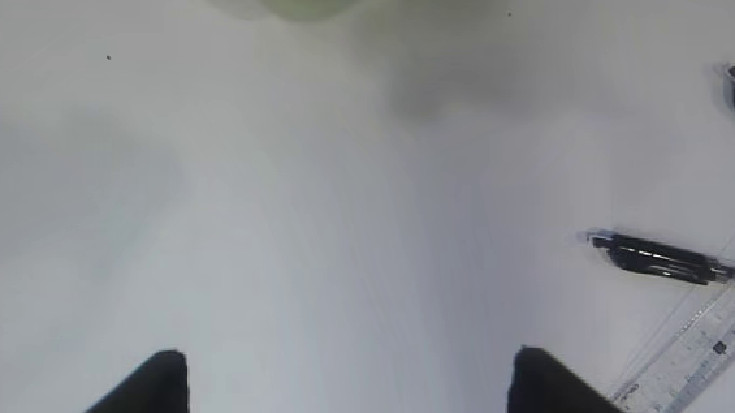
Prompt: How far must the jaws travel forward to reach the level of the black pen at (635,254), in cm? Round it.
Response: Looks like 18 centimeters.

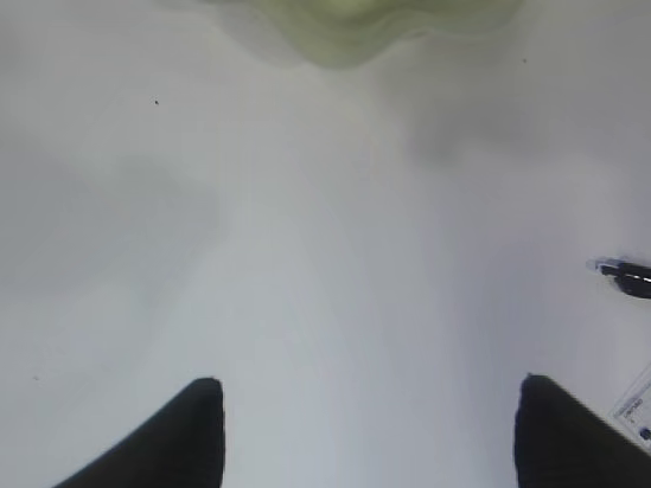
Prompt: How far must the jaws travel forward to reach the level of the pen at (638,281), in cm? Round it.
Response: Looks like 18 centimeters.

